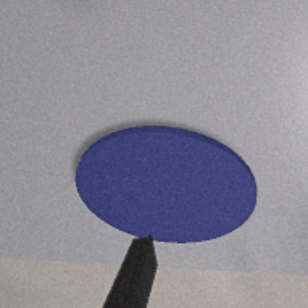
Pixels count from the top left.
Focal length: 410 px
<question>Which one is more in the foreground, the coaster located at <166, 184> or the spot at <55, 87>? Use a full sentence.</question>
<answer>Between the coaster located at <166, 184> and the spot at <55, 87>, the one that comes first in depth is the spot at <55, 87>.</answer>
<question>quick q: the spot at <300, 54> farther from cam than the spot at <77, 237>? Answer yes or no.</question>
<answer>No</answer>
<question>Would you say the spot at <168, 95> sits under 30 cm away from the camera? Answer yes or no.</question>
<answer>Yes</answer>
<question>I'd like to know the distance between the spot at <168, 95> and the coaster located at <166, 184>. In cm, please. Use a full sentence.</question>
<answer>The real-world distance between the spot at <168, 95> and the coaster located at <166, 184> is approximately 5.4 cm.</answer>
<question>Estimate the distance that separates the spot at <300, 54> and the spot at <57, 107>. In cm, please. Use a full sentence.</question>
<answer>Taking depth into account, the spot at <300, 54> and the spot at <57, 107> are 10.5 cm apart.</answer>
